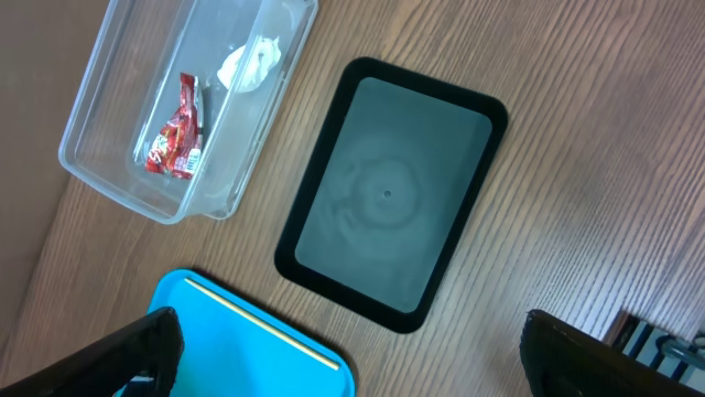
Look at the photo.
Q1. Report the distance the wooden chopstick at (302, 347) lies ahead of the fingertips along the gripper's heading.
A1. about 26.0 centimeters

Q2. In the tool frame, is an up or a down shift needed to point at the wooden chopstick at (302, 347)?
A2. down

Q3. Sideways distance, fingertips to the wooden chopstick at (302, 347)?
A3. left by 6.1 centimeters

